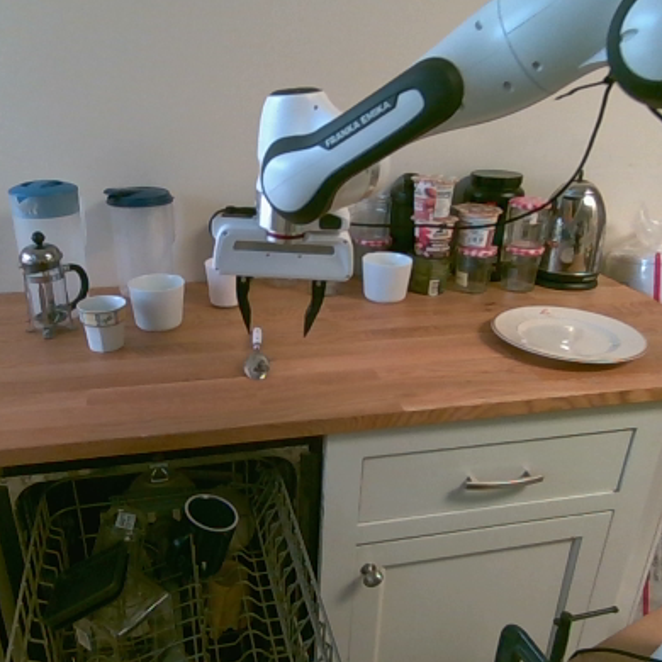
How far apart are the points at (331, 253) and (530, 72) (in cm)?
38.3
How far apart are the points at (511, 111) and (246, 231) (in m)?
0.386
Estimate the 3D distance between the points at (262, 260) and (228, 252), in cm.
4.9
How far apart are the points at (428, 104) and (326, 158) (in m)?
0.122
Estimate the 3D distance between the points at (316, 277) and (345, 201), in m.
0.179
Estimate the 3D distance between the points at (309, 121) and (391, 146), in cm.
18.3
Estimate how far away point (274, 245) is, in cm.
95.4
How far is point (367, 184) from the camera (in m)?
0.825
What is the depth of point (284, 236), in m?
0.934
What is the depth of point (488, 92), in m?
0.647
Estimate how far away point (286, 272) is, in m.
0.972
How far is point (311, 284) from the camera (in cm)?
98.8
